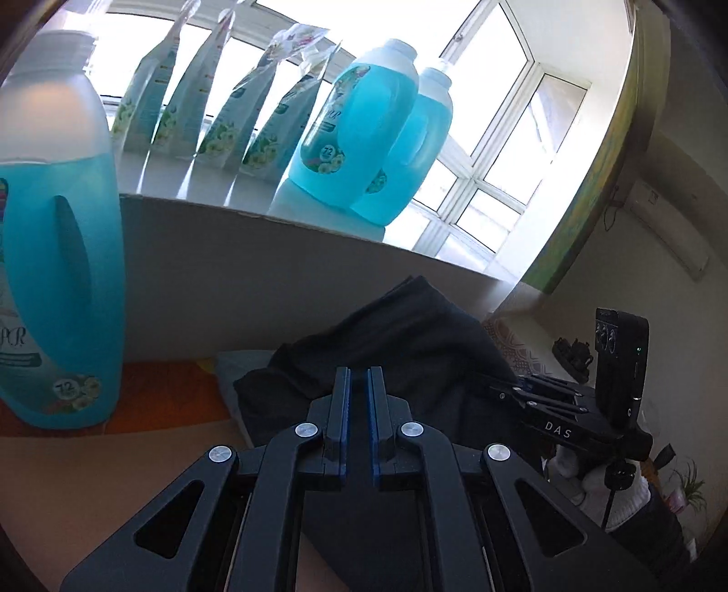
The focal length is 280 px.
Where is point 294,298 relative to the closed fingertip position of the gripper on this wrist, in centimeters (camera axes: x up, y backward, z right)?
(3.8, -18.5, -7.3)

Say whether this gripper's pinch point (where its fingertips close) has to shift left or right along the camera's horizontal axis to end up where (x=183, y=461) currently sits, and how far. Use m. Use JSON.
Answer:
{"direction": "left", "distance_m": 0.139}

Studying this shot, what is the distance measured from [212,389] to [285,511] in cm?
23.1

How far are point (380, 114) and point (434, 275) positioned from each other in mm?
279

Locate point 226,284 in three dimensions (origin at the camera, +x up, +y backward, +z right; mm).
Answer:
(17, -246, -126)

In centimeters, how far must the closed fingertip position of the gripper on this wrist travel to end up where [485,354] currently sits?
12.8

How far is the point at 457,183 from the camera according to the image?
1675 millimetres

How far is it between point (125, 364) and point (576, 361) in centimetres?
131.7

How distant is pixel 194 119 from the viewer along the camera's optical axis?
0.239 meters

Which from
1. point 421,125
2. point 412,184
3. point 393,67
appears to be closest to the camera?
point 393,67

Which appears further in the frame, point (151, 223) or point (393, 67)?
point (393, 67)

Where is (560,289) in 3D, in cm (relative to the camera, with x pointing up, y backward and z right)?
(9.4, -169.1, 150.9)

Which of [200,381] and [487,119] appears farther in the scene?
[487,119]

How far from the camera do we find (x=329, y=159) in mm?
358

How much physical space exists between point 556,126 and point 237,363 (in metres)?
1.921

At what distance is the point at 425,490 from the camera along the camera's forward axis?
0.058 m

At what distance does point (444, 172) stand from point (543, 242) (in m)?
1.091

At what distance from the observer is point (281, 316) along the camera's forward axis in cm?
32.0

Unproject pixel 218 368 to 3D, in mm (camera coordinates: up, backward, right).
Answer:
(-68, -259, -144)

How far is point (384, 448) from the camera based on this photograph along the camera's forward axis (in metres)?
0.076

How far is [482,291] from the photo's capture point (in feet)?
2.244

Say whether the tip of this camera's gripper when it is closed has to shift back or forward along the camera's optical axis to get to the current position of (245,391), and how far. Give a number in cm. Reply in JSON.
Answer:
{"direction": "forward", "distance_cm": 9.2}

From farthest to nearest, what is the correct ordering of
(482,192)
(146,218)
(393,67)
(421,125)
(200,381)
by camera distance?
(482,192) → (421,125) → (393,67) → (200,381) → (146,218)

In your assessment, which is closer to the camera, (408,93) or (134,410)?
(134,410)

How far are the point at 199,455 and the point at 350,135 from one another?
0.409m

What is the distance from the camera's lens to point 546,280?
4.086 ft

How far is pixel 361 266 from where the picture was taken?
353 millimetres
